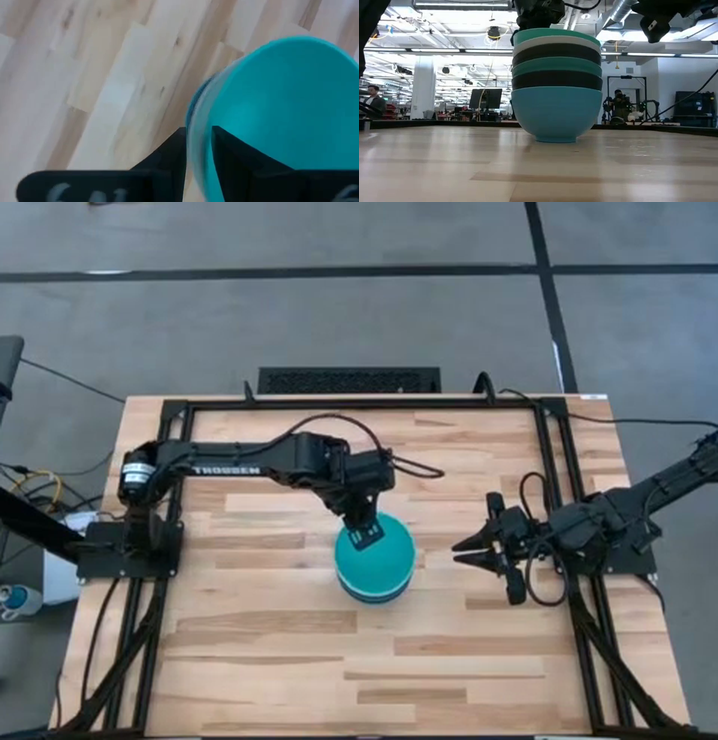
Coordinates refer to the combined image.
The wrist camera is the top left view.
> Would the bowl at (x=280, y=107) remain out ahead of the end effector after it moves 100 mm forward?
no
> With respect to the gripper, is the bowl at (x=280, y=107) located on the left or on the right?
right
